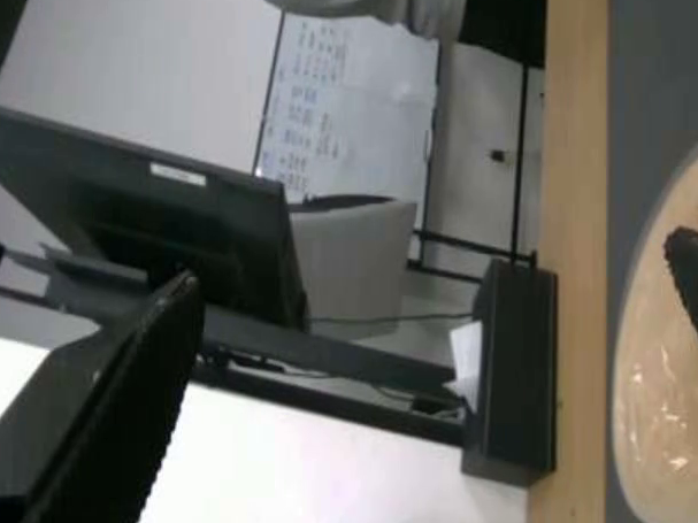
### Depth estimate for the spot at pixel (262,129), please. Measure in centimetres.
331.1 cm

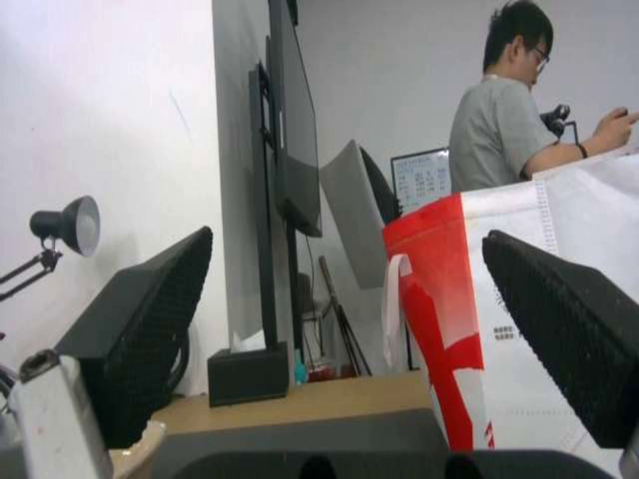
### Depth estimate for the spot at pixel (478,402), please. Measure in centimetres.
37.4 cm

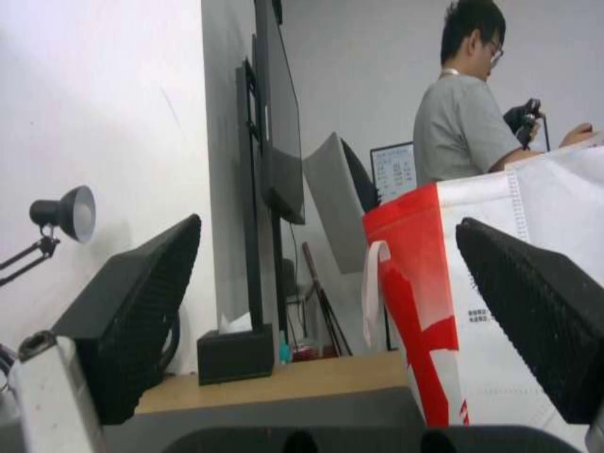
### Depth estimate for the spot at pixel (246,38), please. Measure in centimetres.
157.9 cm

